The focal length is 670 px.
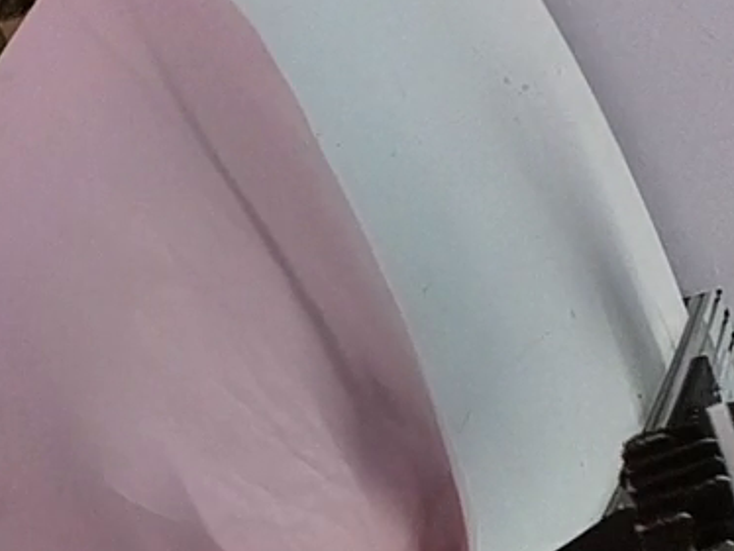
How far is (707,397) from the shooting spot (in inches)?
22.56

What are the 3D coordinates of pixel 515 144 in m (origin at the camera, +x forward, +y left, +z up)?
(0.474, -0.109, 0.095)

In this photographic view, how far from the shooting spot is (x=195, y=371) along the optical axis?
0.816 feet

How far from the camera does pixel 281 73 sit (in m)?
0.332

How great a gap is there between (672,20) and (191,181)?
50.9 cm

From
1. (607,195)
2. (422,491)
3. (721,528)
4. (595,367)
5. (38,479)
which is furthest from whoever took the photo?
(607,195)

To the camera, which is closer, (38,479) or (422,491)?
(38,479)

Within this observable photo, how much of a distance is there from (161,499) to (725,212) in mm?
605

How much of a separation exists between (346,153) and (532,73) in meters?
0.256

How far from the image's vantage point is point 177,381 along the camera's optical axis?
0.243 metres

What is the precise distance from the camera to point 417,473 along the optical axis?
315 millimetres

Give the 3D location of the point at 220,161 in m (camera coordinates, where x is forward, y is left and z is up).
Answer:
(0.287, 0.064, 0.050)

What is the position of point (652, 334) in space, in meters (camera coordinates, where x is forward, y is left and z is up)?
(0.569, -0.260, -0.051)

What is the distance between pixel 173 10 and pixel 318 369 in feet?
0.594

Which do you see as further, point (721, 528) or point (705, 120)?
point (705, 120)

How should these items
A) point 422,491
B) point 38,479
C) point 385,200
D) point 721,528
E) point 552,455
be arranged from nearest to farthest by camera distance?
point 721,528, point 38,479, point 422,491, point 385,200, point 552,455

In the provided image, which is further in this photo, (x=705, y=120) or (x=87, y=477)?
(x=705, y=120)

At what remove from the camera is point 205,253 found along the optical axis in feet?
0.880

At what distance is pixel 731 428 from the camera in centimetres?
14.3

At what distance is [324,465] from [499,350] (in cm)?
16.1

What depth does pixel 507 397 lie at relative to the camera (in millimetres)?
394

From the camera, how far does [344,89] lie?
0.362 metres

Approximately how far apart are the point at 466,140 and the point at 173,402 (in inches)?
10.76
